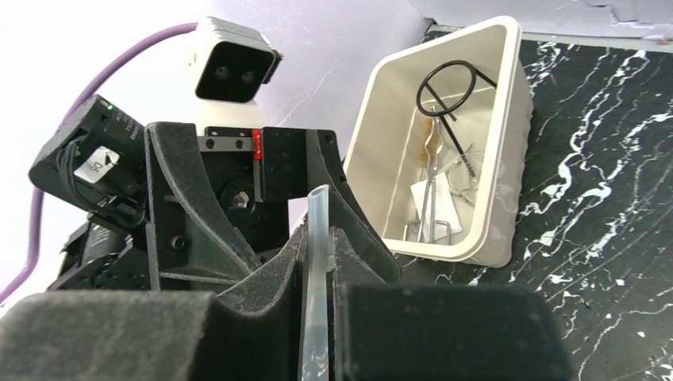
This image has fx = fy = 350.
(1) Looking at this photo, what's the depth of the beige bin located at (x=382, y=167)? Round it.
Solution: 53 cm
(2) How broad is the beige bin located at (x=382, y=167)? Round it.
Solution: 23 cm
